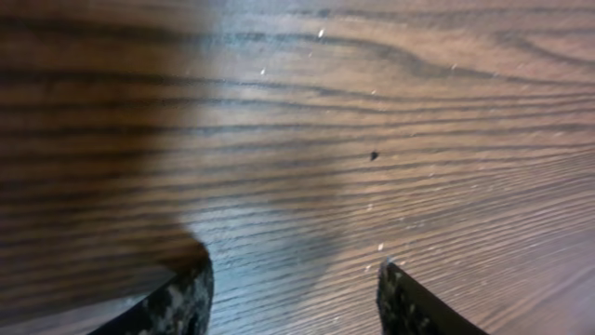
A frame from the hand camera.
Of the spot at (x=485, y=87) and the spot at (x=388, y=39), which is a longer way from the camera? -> The spot at (x=485, y=87).
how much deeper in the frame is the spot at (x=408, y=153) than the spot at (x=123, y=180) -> 3.7 centimeters.
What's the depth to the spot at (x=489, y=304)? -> 19.3 centimeters.
